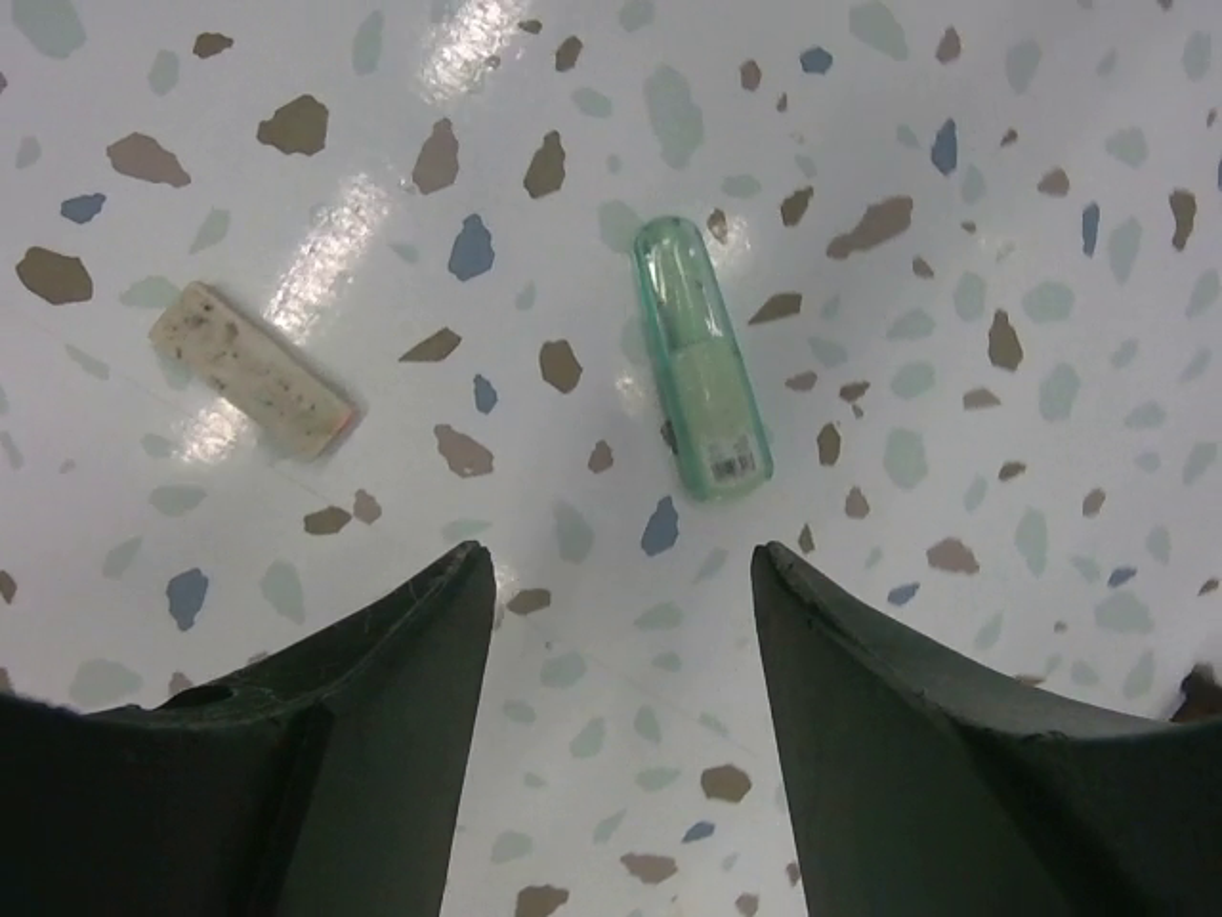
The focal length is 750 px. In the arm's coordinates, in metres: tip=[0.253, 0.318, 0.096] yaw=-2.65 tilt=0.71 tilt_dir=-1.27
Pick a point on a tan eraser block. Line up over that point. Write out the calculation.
Tan eraser block: at (252, 369)
Where the gripper would land: (575, 476)
Gap right in the picture ~ -0.090 m
Gap up in the picture ~ 0.033 m
Picture right, in the arm's axes = (cos(yaw), sin(yaw)) = (cos(-2.65), sin(-2.65)) = (-0.882, -0.472)
Picture up, in the arm's axes = (-sin(yaw), cos(yaw)) = (0.472, -0.882)
Move = gap right * picture right + gap up * picture up = -0.090 * (-0.882, -0.472) + 0.033 * (0.472, -0.882) = (0.095, 0.013) m
New position = tip + move = (0.253, 0.318) + (0.095, 0.013) = (0.348, 0.331) m
Length of the move = sqrt(0.095**2 + 0.013**2) = 0.096 m
Lined up already (within 0.02 m)? 0.096 >= 0.02, so no
